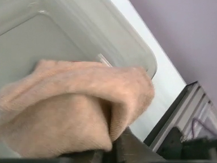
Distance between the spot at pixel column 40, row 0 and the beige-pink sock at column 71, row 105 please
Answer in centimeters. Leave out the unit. 43.5
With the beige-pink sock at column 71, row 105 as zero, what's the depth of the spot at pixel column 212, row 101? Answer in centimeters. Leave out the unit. 64.0
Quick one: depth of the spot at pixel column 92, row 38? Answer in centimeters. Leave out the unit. 49.6
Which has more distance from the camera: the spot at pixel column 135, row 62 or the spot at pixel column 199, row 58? spot at pixel column 199, row 58
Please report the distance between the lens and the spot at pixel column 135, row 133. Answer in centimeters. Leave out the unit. 48.9
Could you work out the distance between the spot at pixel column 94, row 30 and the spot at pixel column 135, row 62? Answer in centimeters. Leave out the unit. 11.3
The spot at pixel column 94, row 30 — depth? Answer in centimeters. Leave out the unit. 49.0
